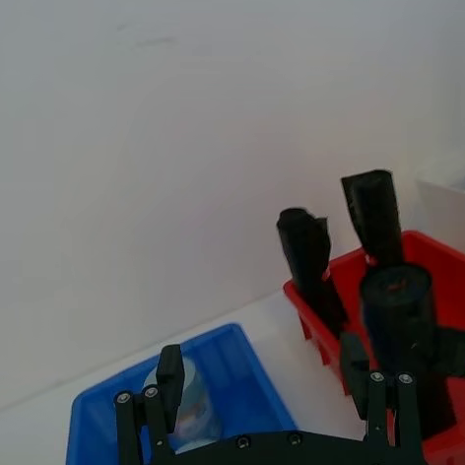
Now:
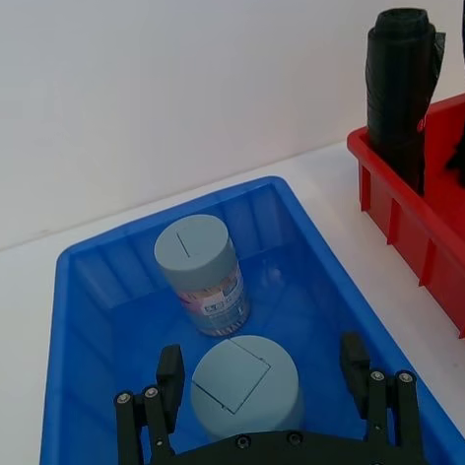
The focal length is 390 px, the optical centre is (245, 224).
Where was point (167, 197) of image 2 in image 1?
[159, 345]
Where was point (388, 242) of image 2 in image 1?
[324, 363]
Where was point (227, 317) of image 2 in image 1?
[200, 437]
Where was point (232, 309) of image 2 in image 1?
[205, 431]
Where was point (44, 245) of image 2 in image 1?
[59, 397]
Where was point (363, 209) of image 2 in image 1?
[306, 338]
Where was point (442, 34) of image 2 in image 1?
[324, 219]
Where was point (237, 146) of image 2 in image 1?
[211, 298]
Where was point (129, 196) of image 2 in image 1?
[128, 347]
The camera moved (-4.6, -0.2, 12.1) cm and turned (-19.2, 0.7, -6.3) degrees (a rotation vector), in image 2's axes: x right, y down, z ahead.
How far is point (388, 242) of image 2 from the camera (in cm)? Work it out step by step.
Same point in image 1: (324, 363)
Lens distortion: small
Without the rotation = (324, 363) rotated by (19.2, -0.7, 6.3) degrees = (307, 234)
Parallax in x = 307 − 388 = -81 px
Pixels from centre = 307 − 245 = 62 px
Depth = (focal length × move right − pixels from centre × move ahead) ÷ parallax = (390 × (-4.6) − 62 × 12.1) ÷ (-81) = (-1794 − 750.2) ÷ (-81) = -2544.2 ÷ (-81) = 31.4 cm
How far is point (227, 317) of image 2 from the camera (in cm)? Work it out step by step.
Same point in image 1: (200, 437)
Lens distortion: small
Without the rotation = (200, 437) rotated by (19.2, -0.7, 6.3) degrees = (186, 284)
Parallax in x = 186 − 227 = -41 px
Pixels from centre = 186 − 245 = -59 px
Depth = (focal length × move right − pixels from centre × move ahead) ÷ parallax = (390 × (-4.6) − (-59) × 12.1) ÷ (-41) = (-1794 − (-713.9)) ÷ (-41) = -1080.1 ÷ (-41) = 26.3 cm
